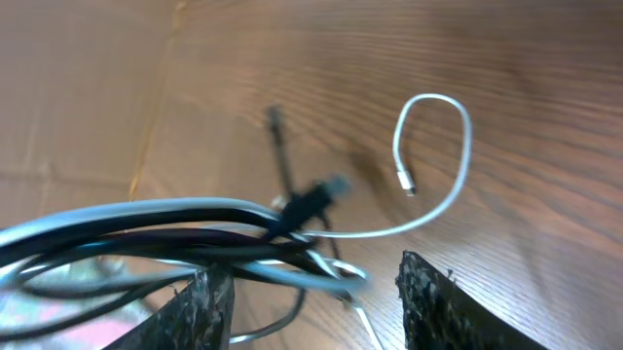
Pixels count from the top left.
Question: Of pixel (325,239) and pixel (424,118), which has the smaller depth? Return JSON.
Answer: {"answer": "pixel (424,118)"}

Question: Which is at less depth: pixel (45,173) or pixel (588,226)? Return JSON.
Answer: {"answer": "pixel (588,226)"}

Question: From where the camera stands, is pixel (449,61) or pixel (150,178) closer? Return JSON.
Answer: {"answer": "pixel (449,61)"}

